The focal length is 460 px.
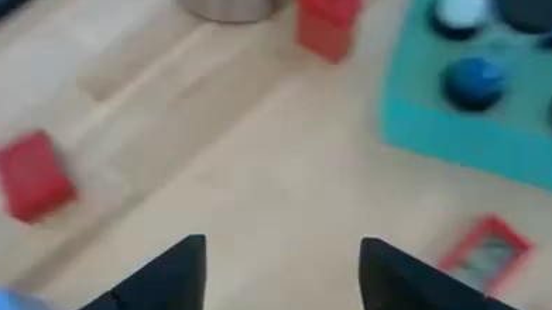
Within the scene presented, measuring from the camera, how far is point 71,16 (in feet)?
1.36

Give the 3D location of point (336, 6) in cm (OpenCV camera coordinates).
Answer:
(4.3, -10.9, 34.4)

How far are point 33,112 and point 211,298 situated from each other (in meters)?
0.22

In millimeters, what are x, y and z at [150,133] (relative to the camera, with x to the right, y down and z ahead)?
(-102, -17, 362)

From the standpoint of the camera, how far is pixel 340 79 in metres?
0.38

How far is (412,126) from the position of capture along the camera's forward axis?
31.5 cm

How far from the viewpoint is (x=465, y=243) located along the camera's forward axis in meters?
0.31

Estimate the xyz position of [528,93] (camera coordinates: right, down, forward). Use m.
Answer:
(0.196, -0.047, 0.375)

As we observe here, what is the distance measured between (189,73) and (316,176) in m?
0.14

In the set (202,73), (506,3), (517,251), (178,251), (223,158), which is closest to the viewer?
(178,251)

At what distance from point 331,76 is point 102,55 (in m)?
0.20

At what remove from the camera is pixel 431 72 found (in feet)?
1.26

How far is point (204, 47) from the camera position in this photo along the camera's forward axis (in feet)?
1.31

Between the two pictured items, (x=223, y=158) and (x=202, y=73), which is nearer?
(x=223, y=158)

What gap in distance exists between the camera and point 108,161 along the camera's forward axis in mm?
352

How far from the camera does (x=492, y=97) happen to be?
0.36 meters

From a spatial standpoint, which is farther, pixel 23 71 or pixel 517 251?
pixel 23 71

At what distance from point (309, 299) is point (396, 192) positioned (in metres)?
0.10

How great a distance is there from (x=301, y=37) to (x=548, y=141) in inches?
7.80

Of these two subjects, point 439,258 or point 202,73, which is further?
point 202,73

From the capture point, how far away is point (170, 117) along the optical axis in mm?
368

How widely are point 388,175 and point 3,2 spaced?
376mm

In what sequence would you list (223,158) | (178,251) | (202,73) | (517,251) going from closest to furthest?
(178,251) < (517,251) < (223,158) < (202,73)
